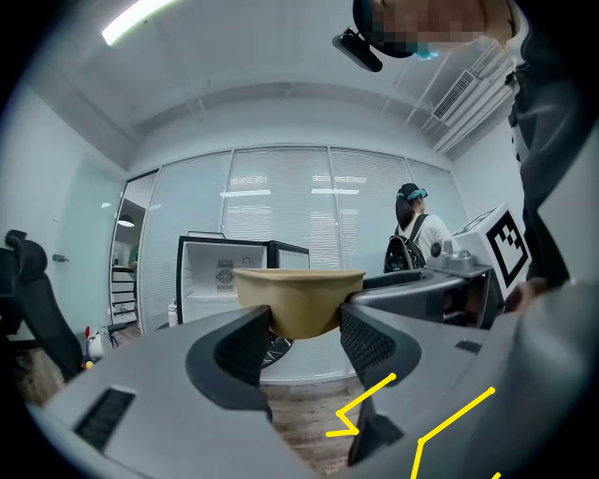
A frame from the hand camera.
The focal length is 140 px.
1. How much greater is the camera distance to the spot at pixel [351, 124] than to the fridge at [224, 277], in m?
0.8m
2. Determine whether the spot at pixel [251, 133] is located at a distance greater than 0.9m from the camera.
Yes
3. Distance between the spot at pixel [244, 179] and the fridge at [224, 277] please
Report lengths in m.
1.0m
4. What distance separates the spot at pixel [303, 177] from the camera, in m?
1.4m
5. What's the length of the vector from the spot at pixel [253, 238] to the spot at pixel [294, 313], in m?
1.2m
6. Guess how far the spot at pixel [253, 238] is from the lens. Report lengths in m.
1.2m
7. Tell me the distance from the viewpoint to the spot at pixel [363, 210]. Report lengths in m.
1.3m
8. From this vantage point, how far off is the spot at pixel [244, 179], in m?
1.3m
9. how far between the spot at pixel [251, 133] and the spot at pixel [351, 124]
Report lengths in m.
1.3m
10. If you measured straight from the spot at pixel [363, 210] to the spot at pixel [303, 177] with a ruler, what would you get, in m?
0.7m
